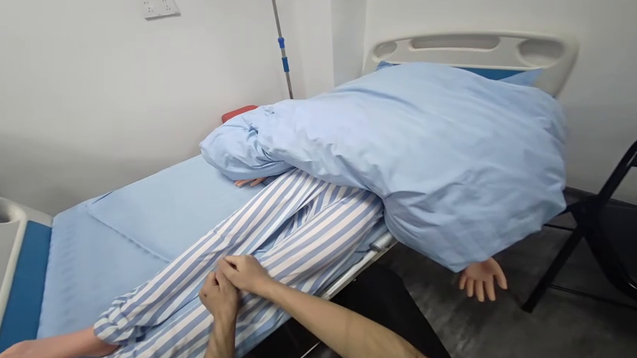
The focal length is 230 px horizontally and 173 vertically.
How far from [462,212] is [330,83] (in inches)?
53.46

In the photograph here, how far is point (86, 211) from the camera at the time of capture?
0.78m

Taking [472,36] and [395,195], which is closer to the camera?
[395,195]

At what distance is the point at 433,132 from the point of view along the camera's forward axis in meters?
0.49

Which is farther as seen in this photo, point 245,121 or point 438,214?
point 245,121

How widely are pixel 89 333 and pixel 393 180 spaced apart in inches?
28.89

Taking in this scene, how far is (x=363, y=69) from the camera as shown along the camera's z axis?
160.4cm

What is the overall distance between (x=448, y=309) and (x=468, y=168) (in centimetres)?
101.2

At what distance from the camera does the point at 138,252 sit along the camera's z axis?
629mm

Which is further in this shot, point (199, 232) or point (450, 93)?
point (199, 232)

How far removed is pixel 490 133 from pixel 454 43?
3.174ft

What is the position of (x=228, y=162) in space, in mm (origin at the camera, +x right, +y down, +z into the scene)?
(-314, -73, 730)

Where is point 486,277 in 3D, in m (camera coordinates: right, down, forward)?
(0.453, 0.358, 0.740)

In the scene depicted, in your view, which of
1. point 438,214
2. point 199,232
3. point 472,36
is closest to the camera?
point 438,214

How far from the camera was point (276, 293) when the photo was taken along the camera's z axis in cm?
40.3

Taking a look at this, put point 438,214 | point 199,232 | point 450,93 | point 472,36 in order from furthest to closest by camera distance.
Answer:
1. point 472,36
2. point 199,232
3. point 450,93
4. point 438,214

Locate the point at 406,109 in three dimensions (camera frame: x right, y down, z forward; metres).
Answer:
(0.188, -0.207, 0.538)

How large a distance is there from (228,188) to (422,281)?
1035 mm

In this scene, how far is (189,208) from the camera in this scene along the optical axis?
29.64 inches

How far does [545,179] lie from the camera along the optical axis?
512mm

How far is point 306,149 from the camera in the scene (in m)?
0.57

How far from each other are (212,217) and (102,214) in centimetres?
47.6

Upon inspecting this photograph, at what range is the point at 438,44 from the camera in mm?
1162
